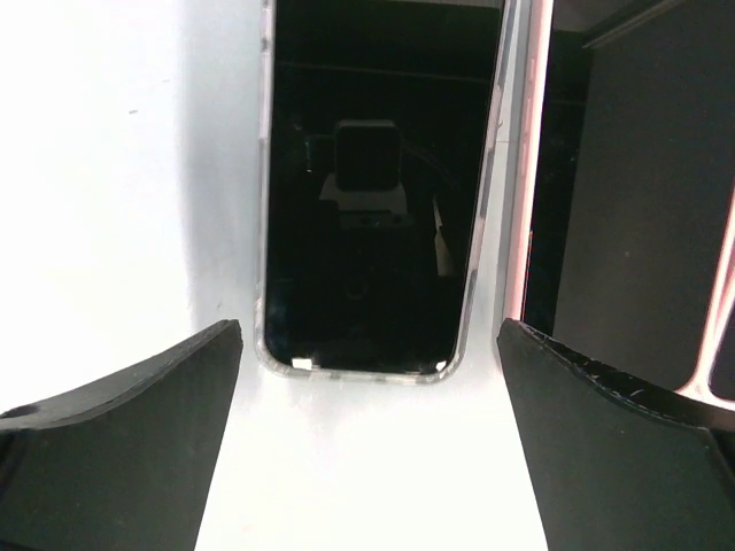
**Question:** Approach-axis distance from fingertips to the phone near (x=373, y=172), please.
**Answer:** 39 mm

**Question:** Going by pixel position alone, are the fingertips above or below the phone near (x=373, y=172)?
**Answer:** below

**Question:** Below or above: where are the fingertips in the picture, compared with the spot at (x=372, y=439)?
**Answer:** above

